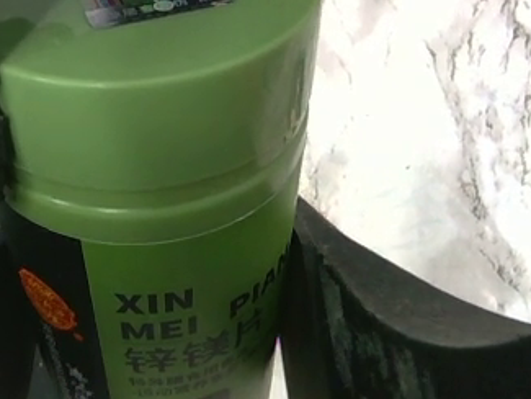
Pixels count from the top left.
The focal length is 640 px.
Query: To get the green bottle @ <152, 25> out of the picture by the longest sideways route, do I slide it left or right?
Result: Right.
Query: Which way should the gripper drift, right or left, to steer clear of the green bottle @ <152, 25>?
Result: Right.
